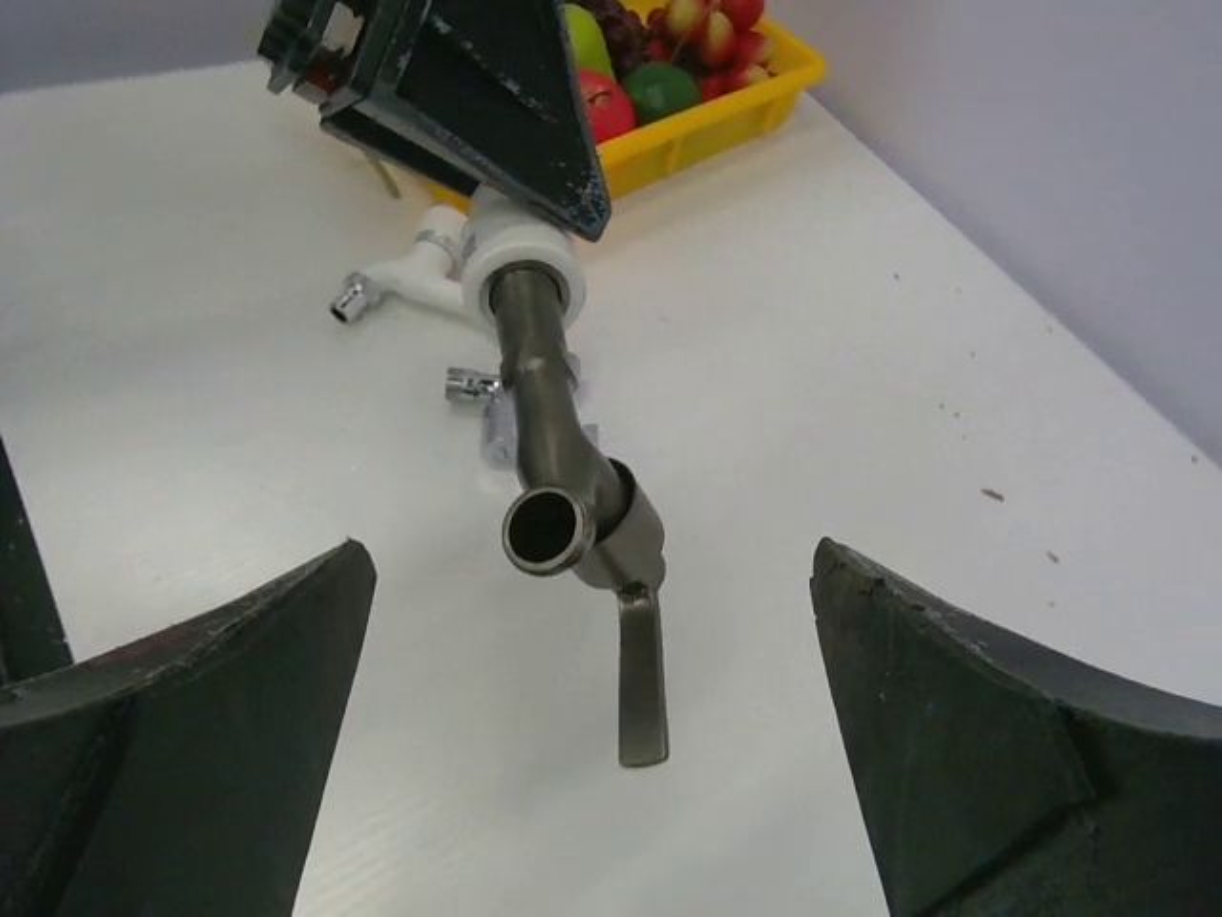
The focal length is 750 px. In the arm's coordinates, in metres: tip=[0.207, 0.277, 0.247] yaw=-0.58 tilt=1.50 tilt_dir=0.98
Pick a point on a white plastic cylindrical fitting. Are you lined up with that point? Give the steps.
White plastic cylindrical fitting: pixel (503, 237)
Going straight down, the gripper lands at: (484, 806)
Gap right in the picture ≈ -0.026 m (measured parallel to the ground, though from here the point appears right of the landing spot)
Gap up in the picture ≈ 0.105 m
Picture right, in the arm's axes = (cos(yaw), sin(yaw)) = (cos(-0.58), sin(-0.58)) = (0.836, -0.548)
Picture up, in the arm's axes = (-sin(yaw), cos(yaw)) = (0.548, 0.836)
Move = gap right * picture right + gap up * picture up = -0.026 * (0.836, -0.548) + 0.105 * (0.548, 0.836) = (0.036, 0.102) m
New position = tip + move = (0.207, 0.277) + (0.036, 0.102) = (0.243, 0.379) m
Distance to move = sqrt(0.036^2 + 0.102^2) = 0.108 m
Lined up (within 0.02 m)? 0.108 >= 0.02, so no
